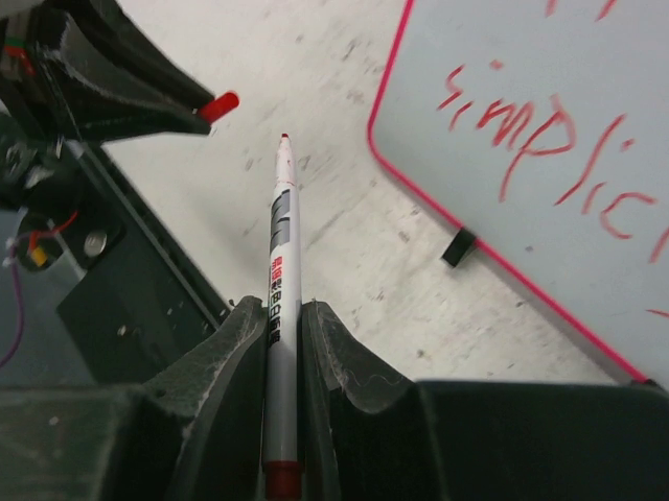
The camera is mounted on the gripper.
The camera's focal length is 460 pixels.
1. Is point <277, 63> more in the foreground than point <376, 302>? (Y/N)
N
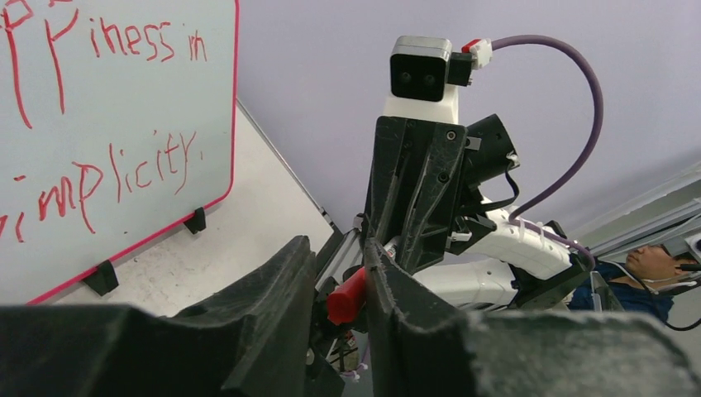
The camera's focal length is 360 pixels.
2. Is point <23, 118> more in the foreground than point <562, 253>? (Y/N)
Y
